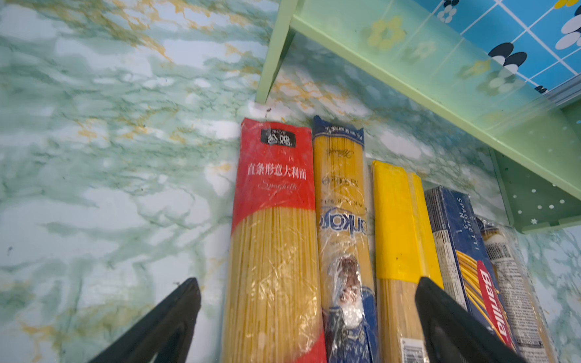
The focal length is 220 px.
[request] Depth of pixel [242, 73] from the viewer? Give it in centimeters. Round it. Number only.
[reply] 30
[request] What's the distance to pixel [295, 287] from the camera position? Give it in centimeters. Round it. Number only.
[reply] 19
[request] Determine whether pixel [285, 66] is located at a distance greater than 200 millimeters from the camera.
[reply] Yep.
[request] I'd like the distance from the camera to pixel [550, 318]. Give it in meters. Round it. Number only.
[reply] 0.34
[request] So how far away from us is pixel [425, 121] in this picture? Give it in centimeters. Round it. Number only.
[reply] 43
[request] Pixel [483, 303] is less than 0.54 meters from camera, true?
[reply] Yep.
